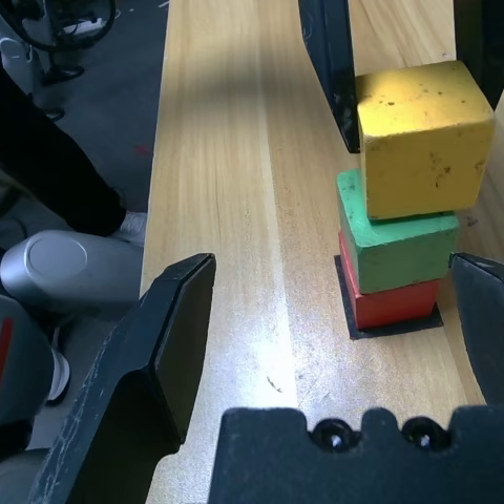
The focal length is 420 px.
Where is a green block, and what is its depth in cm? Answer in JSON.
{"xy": [398, 252], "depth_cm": 16.4}
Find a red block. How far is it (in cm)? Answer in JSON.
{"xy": [411, 301], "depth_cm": 19.8}
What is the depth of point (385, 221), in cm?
16.3
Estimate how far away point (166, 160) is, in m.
0.312
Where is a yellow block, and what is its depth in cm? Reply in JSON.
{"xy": [426, 116], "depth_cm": 12.9}
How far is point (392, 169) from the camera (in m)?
0.138
